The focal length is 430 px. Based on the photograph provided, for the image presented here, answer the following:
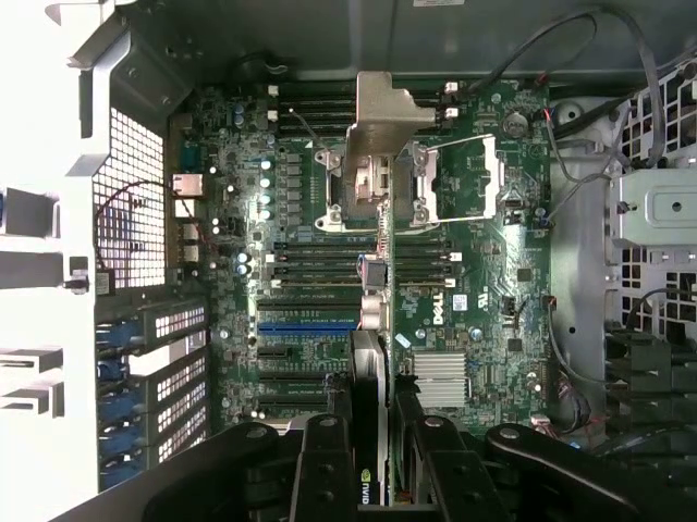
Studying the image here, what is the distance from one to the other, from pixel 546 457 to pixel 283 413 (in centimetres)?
29.8

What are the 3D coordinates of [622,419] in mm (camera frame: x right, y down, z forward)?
(190, 106, 293)

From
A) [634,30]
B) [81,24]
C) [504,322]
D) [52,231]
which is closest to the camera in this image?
[81,24]

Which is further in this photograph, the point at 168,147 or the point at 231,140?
the point at 231,140

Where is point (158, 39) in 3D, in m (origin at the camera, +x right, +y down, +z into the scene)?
(-0.115, -0.138, 0.258)

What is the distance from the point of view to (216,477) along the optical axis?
0.09 metres

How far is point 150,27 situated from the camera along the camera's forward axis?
24.6 centimetres

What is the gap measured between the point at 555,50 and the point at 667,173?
11.8cm

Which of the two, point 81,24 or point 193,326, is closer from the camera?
point 81,24

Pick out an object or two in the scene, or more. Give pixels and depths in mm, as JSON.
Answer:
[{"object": "gpu", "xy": [370, 363], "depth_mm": 147}, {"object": "CPU socket", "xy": [338, 200], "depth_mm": 356}, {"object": "motherboard", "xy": [485, 273], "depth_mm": 355}]

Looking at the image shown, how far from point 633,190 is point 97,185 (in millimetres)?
326

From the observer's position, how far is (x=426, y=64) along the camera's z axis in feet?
1.10

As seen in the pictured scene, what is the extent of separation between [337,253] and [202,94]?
0.586 feet

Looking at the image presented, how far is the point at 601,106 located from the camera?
14.33 inches

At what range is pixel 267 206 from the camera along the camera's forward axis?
0.36 metres

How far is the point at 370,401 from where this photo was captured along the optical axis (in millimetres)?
140

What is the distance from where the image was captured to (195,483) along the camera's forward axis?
0.269 feet

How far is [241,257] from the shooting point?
13.91 inches
